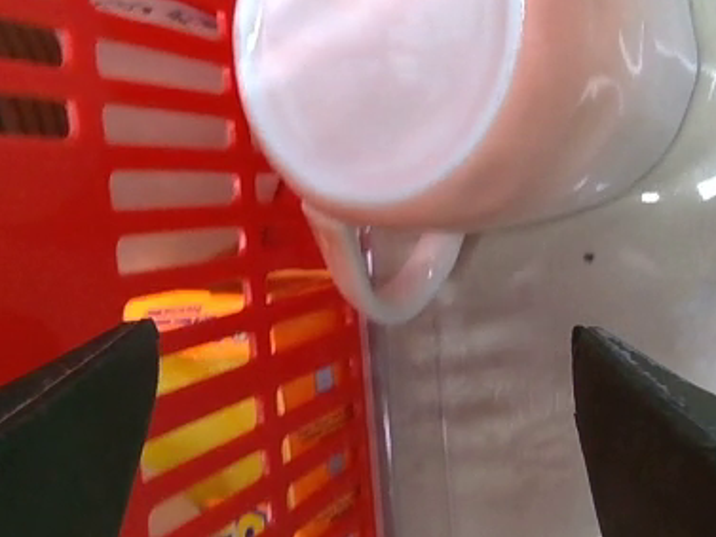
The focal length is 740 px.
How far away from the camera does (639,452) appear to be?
10.6 cm

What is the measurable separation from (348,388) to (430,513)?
0.058 metres

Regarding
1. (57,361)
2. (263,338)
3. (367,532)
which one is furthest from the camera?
(367,532)

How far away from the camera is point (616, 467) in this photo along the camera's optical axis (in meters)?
0.117

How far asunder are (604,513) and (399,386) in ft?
0.464

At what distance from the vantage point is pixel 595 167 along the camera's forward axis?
159 mm

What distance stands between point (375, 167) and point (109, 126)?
2.54 inches

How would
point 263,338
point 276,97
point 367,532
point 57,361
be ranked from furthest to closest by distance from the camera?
point 367,532 > point 263,338 > point 276,97 > point 57,361

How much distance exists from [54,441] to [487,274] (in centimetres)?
15.6

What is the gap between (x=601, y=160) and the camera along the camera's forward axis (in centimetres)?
15.8

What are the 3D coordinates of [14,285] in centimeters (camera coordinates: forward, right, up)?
(14.5, -6.6, -0.3)

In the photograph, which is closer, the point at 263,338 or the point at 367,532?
the point at 263,338

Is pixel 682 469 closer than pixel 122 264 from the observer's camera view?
Yes

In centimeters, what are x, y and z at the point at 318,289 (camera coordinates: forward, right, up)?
(23.2, -1.2, -0.6)

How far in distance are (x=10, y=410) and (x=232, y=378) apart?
99mm

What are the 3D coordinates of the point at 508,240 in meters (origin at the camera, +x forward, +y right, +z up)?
(0.230, 0.047, 0.009)

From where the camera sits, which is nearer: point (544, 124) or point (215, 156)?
point (544, 124)

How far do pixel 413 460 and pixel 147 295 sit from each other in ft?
0.424

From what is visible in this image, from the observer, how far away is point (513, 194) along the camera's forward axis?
0.143 meters

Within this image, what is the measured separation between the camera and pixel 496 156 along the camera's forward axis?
0.134 m

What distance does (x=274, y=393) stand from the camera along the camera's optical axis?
8.35 inches

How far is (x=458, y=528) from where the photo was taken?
10.18 inches

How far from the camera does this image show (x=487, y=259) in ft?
0.772
